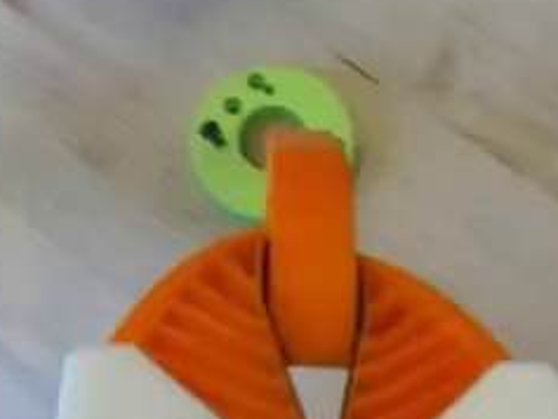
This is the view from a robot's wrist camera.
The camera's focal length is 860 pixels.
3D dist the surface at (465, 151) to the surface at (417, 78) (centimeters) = 5.1
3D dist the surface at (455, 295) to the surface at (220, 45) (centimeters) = 19.4
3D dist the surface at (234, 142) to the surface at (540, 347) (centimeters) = 19.1
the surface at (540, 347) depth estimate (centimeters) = 43.4
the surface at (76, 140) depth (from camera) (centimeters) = 48.4
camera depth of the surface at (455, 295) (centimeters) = 44.6
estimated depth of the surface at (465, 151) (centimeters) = 47.1
